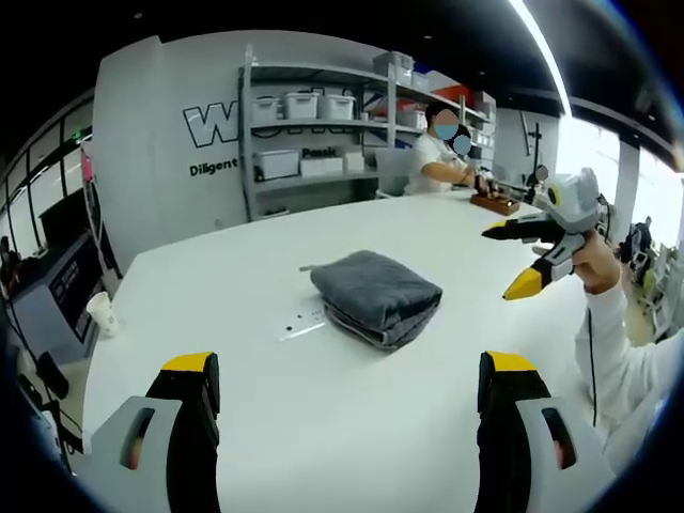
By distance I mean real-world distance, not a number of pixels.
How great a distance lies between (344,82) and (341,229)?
96.09 inches

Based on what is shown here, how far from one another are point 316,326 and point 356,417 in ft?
0.582

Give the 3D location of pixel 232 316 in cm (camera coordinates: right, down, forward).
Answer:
(-21.6, 11.6, 38.4)

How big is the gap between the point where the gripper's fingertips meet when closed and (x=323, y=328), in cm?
25.9

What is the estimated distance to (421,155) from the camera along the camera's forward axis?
4.239 feet

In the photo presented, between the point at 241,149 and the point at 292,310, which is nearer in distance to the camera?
the point at 292,310

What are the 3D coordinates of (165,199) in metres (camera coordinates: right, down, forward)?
(-1.878, -0.588, 1.746)

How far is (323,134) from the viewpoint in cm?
246.9

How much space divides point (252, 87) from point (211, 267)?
228.5 cm

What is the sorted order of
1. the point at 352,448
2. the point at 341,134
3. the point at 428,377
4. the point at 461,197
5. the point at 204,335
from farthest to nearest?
the point at 341,134 → the point at 461,197 → the point at 204,335 → the point at 428,377 → the point at 352,448

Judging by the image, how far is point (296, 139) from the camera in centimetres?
232.9

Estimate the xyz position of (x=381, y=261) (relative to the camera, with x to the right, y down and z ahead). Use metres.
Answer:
(0.069, 0.010, 0.444)

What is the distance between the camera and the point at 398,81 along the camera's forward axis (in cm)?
197.9

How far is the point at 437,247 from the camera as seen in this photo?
0.650 metres

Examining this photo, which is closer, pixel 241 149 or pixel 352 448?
pixel 352 448

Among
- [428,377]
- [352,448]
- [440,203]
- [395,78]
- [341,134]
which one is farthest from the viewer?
[341,134]

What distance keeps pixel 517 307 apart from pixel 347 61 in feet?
10.508

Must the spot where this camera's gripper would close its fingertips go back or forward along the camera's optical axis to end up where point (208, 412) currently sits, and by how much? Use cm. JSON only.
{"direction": "back", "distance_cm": 5.6}

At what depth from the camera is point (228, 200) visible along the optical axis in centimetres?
219.0

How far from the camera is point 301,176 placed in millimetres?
2096

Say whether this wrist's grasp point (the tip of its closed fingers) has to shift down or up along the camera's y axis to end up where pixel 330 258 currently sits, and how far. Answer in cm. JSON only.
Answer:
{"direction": "up", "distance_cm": 4.5}

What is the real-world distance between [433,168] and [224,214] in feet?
6.940

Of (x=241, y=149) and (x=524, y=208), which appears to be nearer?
(x=524, y=208)

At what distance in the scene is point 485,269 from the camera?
0.532 metres

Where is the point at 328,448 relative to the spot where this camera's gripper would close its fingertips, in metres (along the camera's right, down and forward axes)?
(-0.017, 0.171, 0.066)

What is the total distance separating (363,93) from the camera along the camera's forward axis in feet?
8.043

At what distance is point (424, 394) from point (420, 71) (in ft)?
14.473
